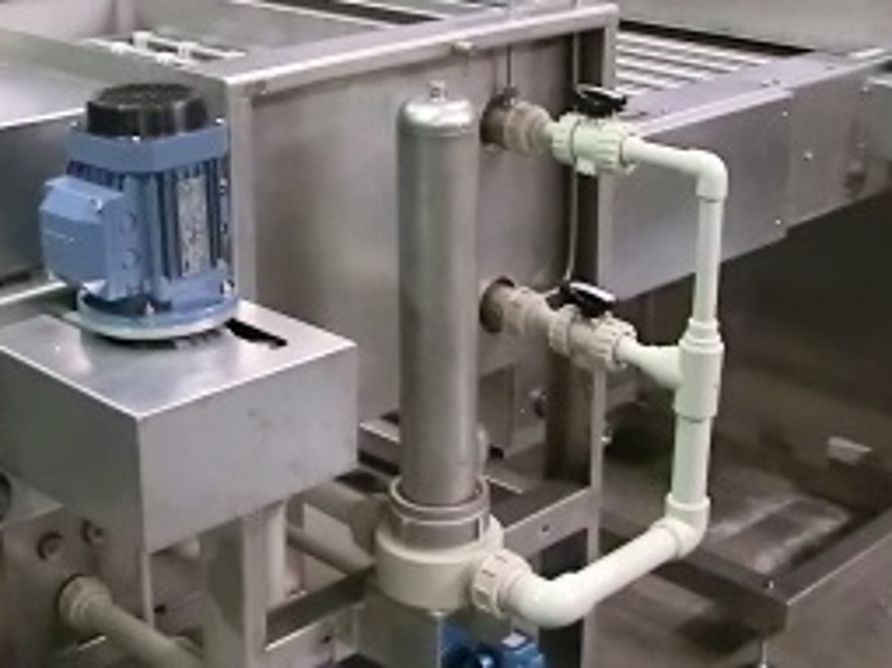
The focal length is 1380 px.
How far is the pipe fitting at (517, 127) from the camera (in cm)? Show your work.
Endpoints: (481, 123), (552, 123)
True size: about 9.0 cm
Size in pixels = 552 - 481 = 71 px
Depth = focal length * true size / size in pixels = 1380 * 9.0 / 71 = 174.9 cm
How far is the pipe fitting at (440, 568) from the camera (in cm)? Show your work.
Endpoints: (376, 547), (502, 547)
True size: about 15.2 cm
Size in pixels = 502 - 376 = 126 px
Depth = focal length * true size / size in pixels = 1380 * 15.2 / 126 = 166.5 cm
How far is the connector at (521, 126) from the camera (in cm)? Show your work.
Endpoints: (481, 123), (552, 123)
True size: about 9.0 cm
Size in pixels = 552 - 481 = 71 px
Depth = focal length * true size / size in pixels = 1380 * 9.0 / 71 = 174.9 cm
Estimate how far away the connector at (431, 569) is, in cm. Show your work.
Endpoints: (375, 548), (502, 548)
True size: about 15.2 cm
Size in pixels = 502 - 375 = 127 px
Depth = focal length * true size / size in pixels = 1380 * 15.2 / 127 = 165.2 cm
